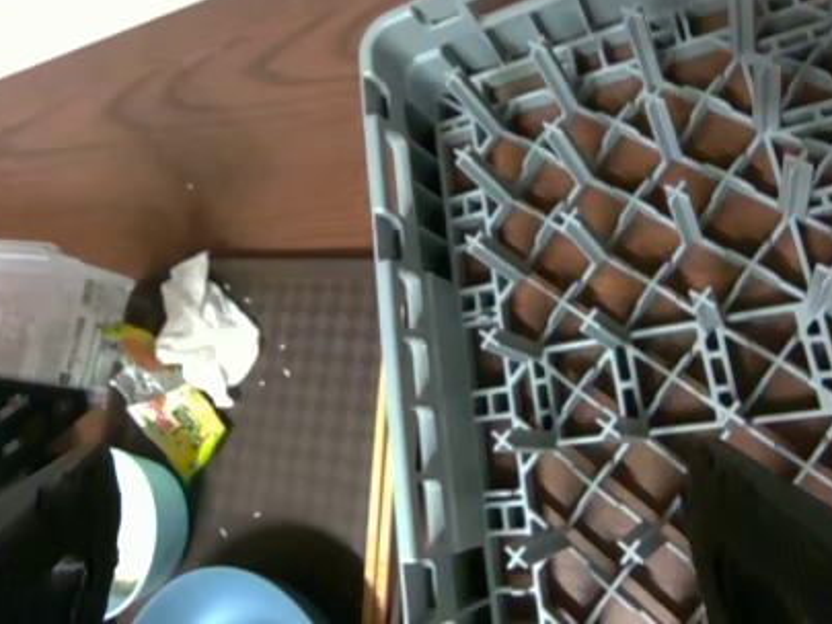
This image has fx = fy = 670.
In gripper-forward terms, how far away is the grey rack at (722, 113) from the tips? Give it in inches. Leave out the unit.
12.9
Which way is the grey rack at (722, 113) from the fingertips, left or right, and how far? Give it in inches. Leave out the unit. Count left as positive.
-7.4
